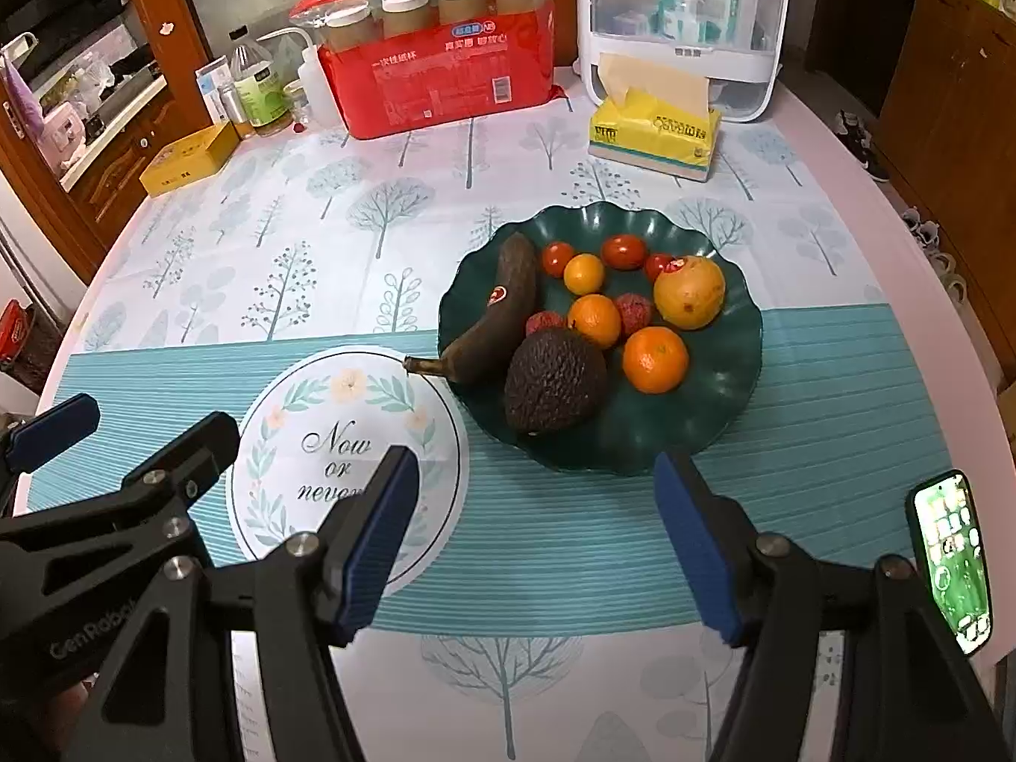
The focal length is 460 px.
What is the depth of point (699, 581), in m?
0.08
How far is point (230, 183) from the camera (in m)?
0.53
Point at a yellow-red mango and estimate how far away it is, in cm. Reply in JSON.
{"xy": [690, 291], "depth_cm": 30.1}
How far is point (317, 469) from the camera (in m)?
0.29
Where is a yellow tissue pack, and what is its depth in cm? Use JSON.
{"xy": [653, 137], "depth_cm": 42.7}
